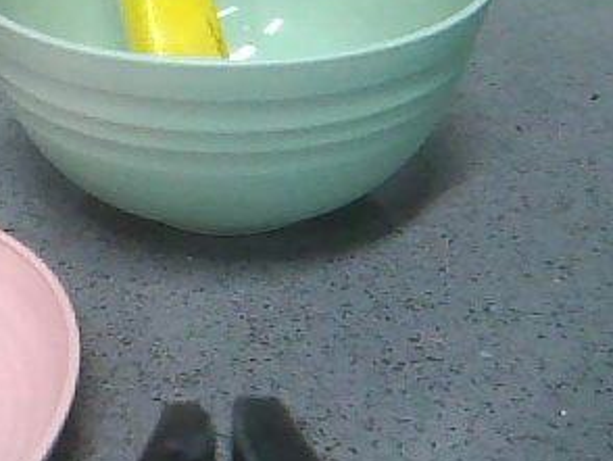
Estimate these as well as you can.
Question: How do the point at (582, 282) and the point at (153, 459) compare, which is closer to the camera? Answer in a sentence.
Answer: The point at (153, 459) is in front.

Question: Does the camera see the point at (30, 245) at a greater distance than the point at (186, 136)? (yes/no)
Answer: Yes

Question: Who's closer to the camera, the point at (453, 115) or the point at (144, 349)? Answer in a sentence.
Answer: I'd say the point at (144, 349).

